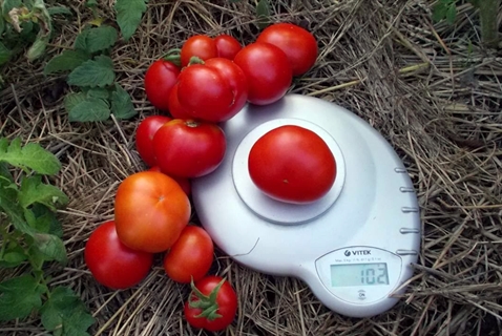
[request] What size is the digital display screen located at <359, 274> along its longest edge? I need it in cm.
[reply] 4.3 centimeters.
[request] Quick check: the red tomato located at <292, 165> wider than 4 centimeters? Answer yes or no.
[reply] Yes.
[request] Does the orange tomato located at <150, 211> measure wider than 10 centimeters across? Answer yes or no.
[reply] No.
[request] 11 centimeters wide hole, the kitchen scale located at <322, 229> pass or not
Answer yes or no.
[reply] No.
